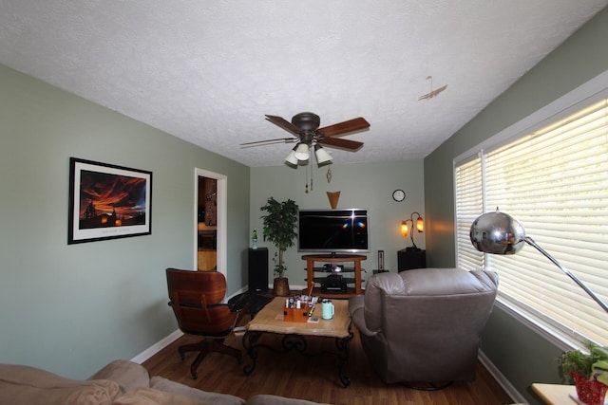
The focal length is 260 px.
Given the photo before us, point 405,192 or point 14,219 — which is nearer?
point 14,219

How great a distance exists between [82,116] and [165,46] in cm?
126

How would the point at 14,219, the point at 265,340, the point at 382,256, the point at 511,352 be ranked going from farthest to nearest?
the point at 382,256
the point at 265,340
the point at 511,352
the point at 14,219

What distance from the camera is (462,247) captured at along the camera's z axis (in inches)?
124

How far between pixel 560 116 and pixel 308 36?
5.28 ft

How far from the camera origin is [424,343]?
2.03 metres

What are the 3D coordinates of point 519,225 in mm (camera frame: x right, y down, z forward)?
(953, 101, 1164)

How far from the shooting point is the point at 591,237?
1440 millimetres

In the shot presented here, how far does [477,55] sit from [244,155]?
3.41 meters

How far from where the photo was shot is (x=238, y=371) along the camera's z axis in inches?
100

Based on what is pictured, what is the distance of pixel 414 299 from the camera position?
1880 millimetres

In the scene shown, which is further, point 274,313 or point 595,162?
point 274,313

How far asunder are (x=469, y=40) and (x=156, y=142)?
3.01 metres

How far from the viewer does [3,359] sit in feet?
5.52

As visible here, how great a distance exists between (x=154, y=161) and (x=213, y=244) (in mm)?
2837

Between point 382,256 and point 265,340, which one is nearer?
point 265,340

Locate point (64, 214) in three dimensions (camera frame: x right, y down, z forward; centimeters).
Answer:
(-188, 10, 206)

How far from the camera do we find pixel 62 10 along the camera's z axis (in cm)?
125

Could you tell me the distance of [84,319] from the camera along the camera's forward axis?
7.14ft

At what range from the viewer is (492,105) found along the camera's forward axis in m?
2.34

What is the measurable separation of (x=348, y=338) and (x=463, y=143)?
247cm

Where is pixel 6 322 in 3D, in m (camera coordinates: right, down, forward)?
(-1.94, 0.78, 1.71)

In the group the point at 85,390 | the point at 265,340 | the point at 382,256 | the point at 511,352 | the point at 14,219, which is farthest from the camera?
the point at 382,256
